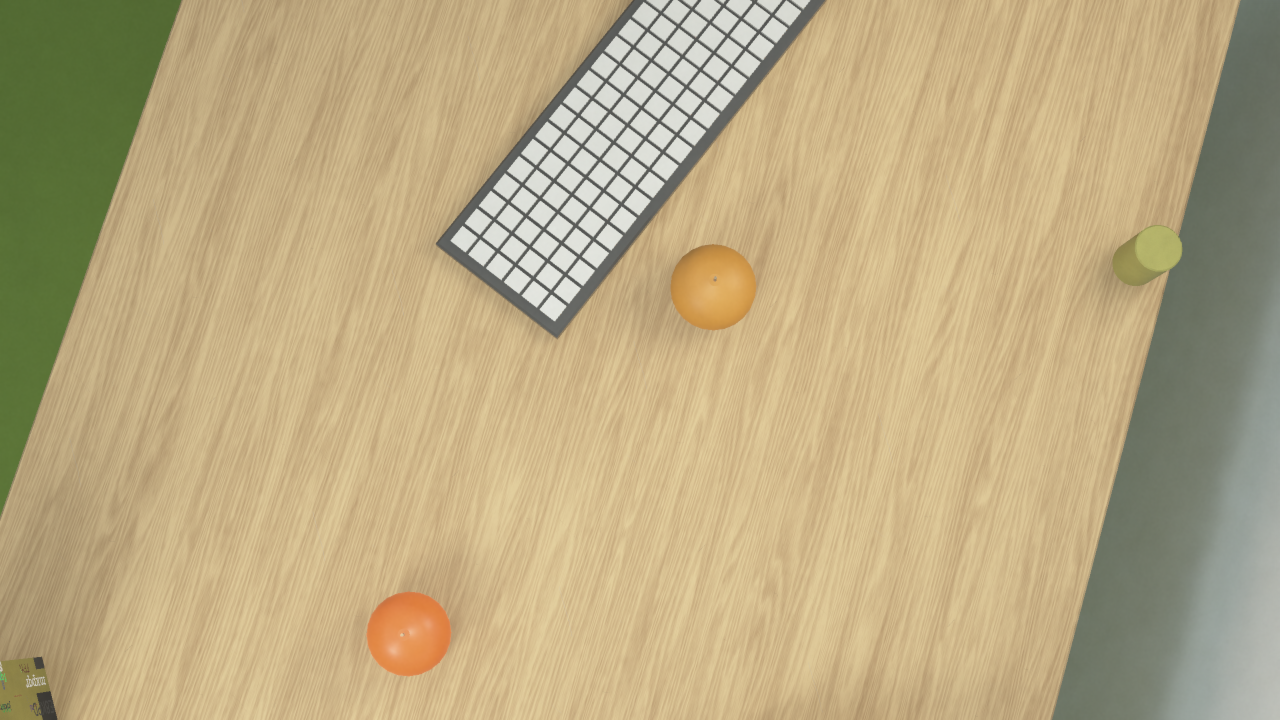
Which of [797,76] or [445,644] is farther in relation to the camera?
[797,76]

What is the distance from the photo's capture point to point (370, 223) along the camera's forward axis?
1424 mm

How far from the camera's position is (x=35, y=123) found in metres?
2.089

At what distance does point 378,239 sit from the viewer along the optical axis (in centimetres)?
142.2

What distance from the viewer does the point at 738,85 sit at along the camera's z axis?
1.423m

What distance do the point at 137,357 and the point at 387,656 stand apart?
336mm

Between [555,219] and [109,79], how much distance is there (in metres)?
0.938

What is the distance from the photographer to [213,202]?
1427 millimetres

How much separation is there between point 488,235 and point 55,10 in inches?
38.88

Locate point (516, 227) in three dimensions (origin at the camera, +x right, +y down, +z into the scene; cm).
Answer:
(-10.4, -11.1, 140.9)

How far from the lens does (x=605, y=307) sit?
1414mm

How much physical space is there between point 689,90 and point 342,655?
0.553 meters

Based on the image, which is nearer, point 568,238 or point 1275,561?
point 1275,561

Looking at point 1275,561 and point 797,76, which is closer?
point 1275,561

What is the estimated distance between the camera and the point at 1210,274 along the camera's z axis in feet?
5.654

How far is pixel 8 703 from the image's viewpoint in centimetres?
127.6

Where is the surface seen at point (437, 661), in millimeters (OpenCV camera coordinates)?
(-161, 240, 1336)

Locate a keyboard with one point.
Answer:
(616, 147)
